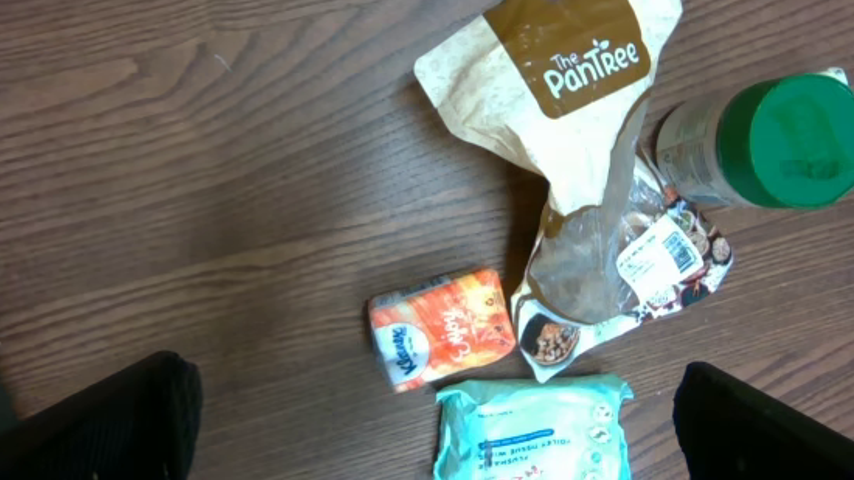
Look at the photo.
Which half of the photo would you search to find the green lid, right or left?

Right.

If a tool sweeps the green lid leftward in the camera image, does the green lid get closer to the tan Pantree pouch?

Yes.

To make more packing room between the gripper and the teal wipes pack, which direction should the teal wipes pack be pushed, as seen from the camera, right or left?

Right.

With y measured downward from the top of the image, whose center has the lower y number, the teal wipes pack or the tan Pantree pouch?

The tan Pantree pouch.

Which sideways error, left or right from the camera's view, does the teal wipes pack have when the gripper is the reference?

Right.

